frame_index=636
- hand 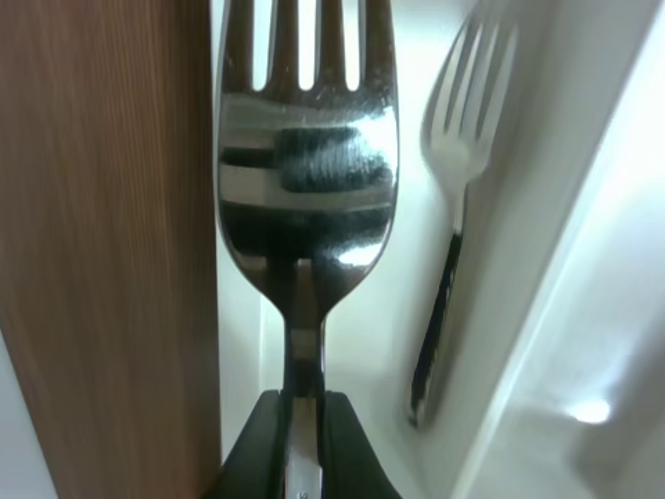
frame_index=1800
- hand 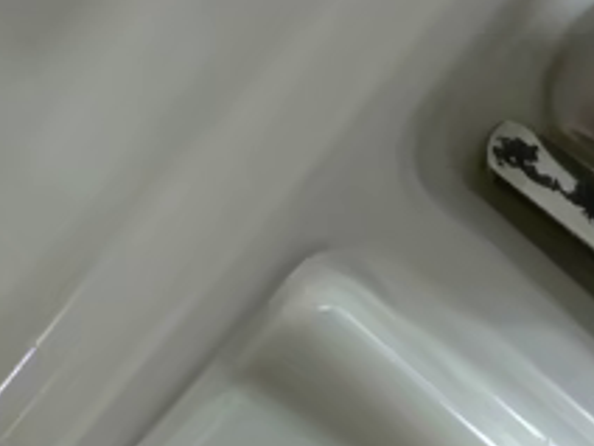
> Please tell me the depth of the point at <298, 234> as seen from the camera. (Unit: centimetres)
That's 14.1 centimeters.
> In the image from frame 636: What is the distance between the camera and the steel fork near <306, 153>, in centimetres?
I'd say 7.4 centimeters.
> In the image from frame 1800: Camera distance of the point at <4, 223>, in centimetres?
Approximately 14.0 centimeters.
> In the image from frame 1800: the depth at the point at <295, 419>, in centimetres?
About 14.4 centimeters.
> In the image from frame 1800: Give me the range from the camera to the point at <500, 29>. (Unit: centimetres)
14.0 centimeters from the camera.
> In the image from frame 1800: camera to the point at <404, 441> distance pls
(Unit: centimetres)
The point at <404, 441> sits about 14.4 centimeters away.
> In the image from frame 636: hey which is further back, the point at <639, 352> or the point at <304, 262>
The point at <639, 352> is the farther one.
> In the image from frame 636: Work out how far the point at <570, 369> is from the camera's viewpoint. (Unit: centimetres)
Roughly 22.9 centimeters from the viewpoint.
